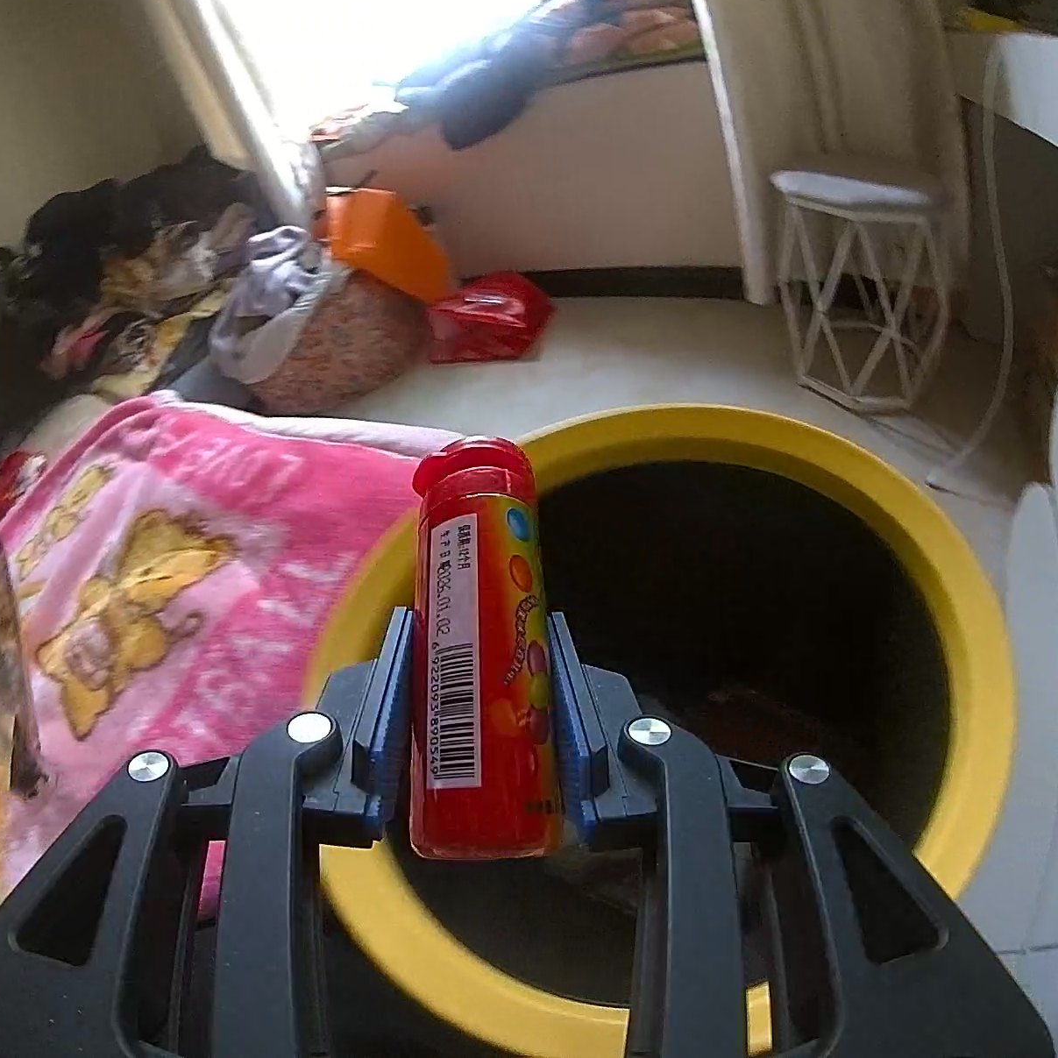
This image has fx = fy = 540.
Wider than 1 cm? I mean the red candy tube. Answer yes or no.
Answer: Yes
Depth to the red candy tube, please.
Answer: About 9.6 cm
